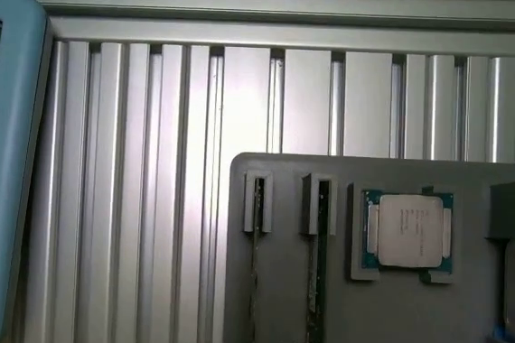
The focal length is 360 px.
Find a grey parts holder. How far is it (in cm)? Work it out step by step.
Pixel: (395, 329)
Edges: (225, 292), (499, 292)
Size in the image = 499 - 225 = 274 px
Real size ≈ 17.0 cm
Distance from the camera = focal length * real size / size in the image = 360 * 17.0 / 274 = 22.3 cm
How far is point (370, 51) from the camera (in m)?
0.233
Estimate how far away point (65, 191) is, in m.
0.231
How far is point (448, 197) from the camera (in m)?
0.209
